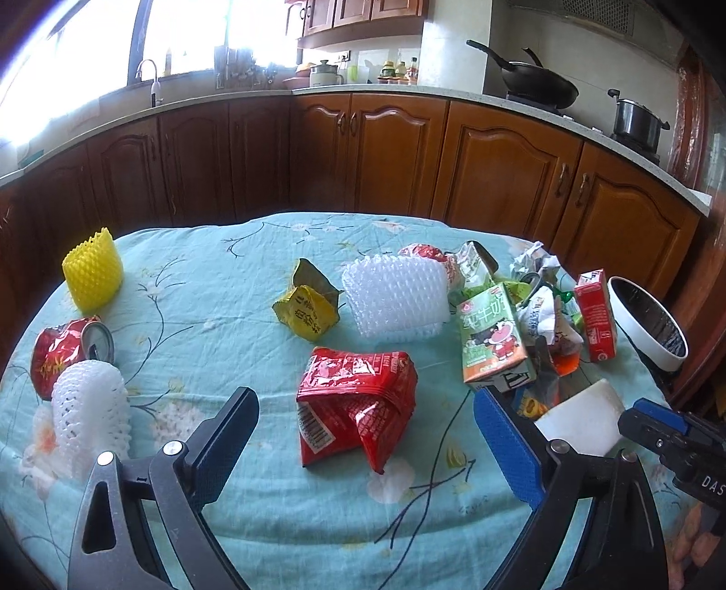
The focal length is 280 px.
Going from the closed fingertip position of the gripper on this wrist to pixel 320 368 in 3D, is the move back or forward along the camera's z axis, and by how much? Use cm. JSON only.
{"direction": "forward", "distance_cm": 4.7}

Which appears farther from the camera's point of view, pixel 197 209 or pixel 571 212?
pixel 197 209

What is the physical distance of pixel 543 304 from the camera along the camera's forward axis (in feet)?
0.678

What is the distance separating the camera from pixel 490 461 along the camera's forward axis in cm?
16.7

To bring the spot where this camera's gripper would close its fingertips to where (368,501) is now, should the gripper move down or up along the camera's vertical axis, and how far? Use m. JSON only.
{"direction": "down", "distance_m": 0.086}

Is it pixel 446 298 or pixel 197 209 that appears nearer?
pixel 446 298

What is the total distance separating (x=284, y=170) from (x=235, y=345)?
61.25 inches

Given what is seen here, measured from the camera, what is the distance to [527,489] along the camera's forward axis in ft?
0.200

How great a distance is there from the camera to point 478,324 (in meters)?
0.224

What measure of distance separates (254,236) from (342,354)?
30.3 centimetres

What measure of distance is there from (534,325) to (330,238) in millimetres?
304

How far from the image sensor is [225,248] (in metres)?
0.374

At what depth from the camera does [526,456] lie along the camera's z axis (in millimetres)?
65

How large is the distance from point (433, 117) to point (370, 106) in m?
0.316

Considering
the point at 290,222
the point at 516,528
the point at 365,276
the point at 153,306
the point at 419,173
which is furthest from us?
the point at 419,173

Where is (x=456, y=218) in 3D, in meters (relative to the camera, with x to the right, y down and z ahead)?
(0.344, -0.349, 0.997)

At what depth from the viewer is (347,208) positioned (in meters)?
1.371

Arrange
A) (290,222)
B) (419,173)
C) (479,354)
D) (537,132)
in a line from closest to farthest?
1. (479,354)
2. (290,222)
3. (537,132)
4. (419,173)

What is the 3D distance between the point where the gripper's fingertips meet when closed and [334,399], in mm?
38

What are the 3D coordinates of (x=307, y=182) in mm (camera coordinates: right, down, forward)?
(-337, -735, 1471)

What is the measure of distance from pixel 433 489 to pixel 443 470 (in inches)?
0.61

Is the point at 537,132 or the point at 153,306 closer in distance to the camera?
the point at 153,306

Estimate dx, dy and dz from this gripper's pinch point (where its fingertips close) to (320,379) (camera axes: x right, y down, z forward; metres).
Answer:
(-0.028, 0.007, 0.038)

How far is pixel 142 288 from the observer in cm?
29.7

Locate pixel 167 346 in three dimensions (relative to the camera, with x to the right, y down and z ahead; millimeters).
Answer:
(-200, 36, 230)

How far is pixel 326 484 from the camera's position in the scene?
0.156m

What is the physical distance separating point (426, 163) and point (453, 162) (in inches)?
4.53
